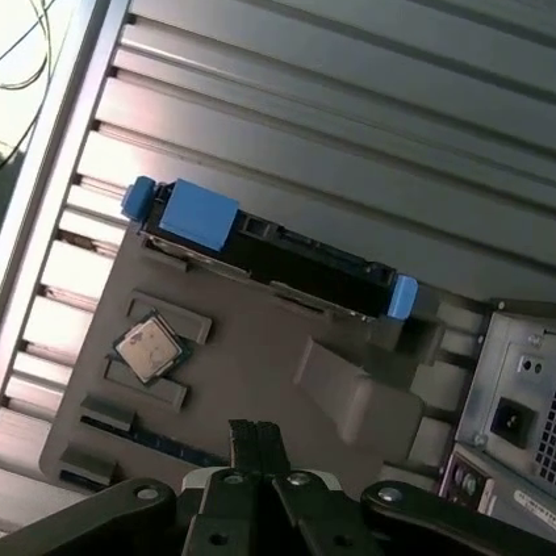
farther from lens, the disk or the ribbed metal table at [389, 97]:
The ribbed metal table.
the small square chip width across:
36 mm.
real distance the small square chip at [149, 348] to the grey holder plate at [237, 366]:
60 mm.
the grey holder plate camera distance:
349 mm.
